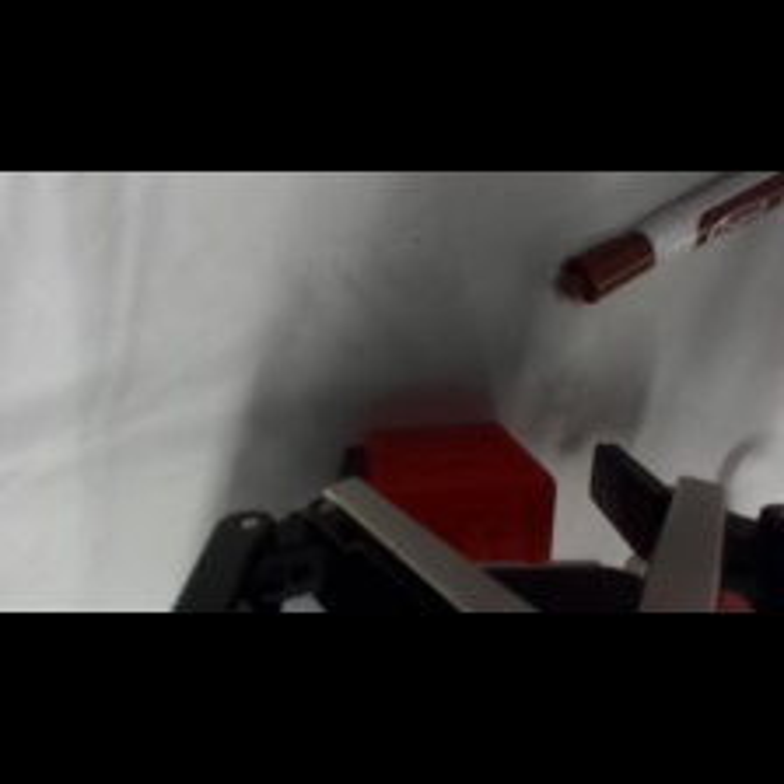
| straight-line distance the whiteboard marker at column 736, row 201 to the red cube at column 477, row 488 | 135 mm |
